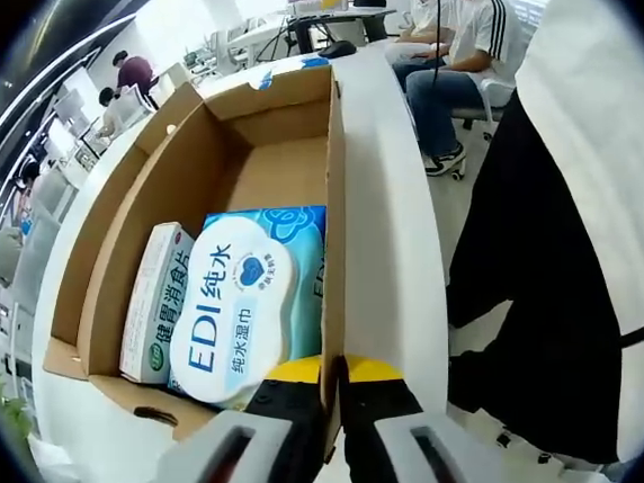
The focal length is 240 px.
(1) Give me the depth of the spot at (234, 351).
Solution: approximately 105 mm
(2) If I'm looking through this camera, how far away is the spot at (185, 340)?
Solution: approximately 112 mm
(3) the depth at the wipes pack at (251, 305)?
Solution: approximately 116 mm
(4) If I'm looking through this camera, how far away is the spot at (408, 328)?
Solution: approximately 154 mm
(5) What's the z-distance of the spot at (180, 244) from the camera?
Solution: approximately 157 mm
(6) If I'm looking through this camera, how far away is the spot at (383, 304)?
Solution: approximately 166 mm
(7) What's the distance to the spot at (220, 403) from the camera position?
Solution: approximately 96 mm
